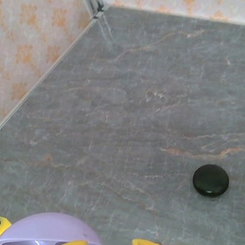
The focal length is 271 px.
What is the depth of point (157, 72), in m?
0.543
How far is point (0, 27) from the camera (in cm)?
61.3
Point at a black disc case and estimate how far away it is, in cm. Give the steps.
Position in the image: (210, 181)
Edges: (192, 180), (228, 180)
Size in the image = 228 - 192 = 36 px
Real size: about 4.8 cm
Distance from the camera = focal length * real size / size in the image = 271 * 4.8 / 36 = 36.1 cm
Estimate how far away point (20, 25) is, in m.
0.646
